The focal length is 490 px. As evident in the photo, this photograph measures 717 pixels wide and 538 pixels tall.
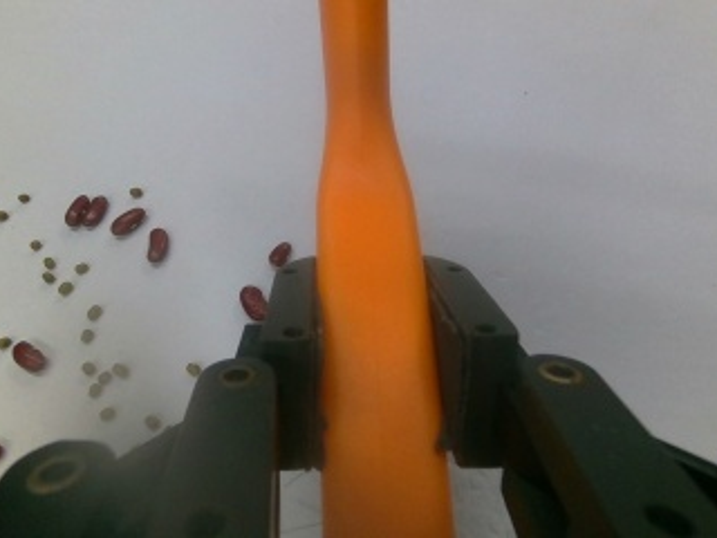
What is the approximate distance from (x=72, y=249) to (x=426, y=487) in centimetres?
18.8

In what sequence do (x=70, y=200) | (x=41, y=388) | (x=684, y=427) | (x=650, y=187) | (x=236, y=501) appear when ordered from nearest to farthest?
(x=236, y=501) < (x=684, y=427) < (x=41, y=388) < (x=650, y=187) < (x=70, y=200)

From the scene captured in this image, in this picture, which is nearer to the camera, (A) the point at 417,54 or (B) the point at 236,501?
(B) the point at 236,501

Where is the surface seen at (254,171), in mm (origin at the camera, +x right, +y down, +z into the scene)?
(-47, -43, 214)

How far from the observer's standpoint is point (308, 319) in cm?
8.1

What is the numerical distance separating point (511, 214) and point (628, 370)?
0.222ft

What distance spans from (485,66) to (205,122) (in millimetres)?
136

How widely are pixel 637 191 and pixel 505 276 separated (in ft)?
0.209

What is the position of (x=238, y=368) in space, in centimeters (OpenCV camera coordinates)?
(-1.8, 1.5, 7.1)

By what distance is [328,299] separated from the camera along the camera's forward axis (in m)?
0.090

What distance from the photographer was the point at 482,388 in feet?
0.252

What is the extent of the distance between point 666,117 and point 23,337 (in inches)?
10.79

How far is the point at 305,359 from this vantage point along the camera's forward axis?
0.248 ft

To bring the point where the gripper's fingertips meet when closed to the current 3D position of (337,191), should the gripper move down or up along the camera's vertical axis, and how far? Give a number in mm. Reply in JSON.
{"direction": "up", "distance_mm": 22}

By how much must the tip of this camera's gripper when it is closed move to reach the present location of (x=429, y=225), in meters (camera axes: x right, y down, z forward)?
(0.026, -0.023, 0.079)

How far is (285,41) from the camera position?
0.257 m

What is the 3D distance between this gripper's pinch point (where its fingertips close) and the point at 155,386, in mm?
98

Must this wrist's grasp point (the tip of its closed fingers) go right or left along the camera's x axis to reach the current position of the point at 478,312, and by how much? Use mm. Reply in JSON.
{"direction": "right", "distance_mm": 19}

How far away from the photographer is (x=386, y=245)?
0.091m

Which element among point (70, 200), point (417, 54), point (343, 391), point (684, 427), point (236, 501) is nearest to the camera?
point (236, 501)

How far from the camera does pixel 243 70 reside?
24.9 centimetres

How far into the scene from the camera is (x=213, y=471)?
52 millimetres

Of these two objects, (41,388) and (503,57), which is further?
(503,57)

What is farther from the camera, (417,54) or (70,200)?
(417,54)

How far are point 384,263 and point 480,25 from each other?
206 millimetres

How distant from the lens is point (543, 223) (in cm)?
18.8

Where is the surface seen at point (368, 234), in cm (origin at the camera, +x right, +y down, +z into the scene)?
(0.2, -0.6, 9.2)
